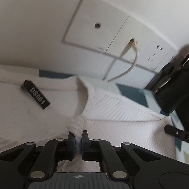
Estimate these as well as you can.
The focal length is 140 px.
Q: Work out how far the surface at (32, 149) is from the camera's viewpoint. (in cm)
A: Close to 7.9 cm.
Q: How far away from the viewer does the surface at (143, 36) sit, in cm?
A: About 25.2 cm from the camera.
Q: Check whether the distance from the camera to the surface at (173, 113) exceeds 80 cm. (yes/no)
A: No.
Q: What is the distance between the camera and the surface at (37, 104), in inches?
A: That's 6.9 in.
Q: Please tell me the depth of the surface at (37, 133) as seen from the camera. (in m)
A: The surface at (37, 133) sits about 0.149 m away.
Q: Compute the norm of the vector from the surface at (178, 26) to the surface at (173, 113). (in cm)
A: Around 27.3 cm.
